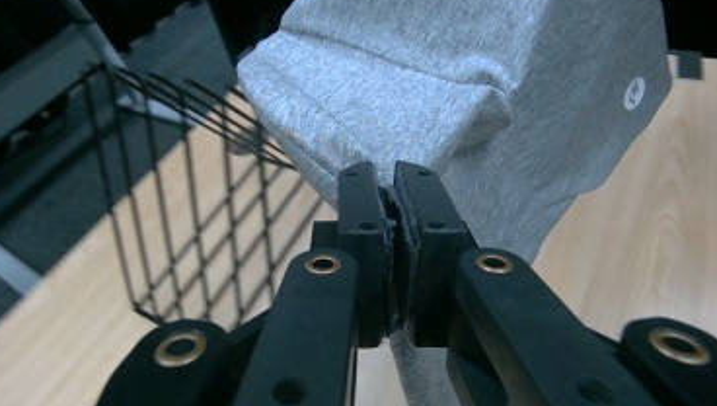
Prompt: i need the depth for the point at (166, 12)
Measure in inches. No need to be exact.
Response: 88

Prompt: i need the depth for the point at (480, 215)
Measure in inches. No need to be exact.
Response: 7

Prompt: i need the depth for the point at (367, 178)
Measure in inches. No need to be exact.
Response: 4

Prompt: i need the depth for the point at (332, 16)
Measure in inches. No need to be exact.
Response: 7

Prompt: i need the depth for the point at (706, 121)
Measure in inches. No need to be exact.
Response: 15

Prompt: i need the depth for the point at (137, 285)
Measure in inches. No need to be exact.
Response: 15

